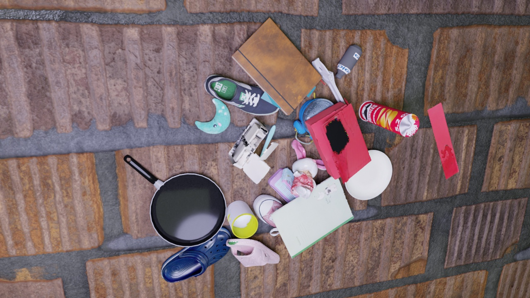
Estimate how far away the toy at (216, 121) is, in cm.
111.7
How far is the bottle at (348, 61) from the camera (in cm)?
117.2
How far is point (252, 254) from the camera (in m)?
1.184
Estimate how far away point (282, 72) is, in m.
1.082
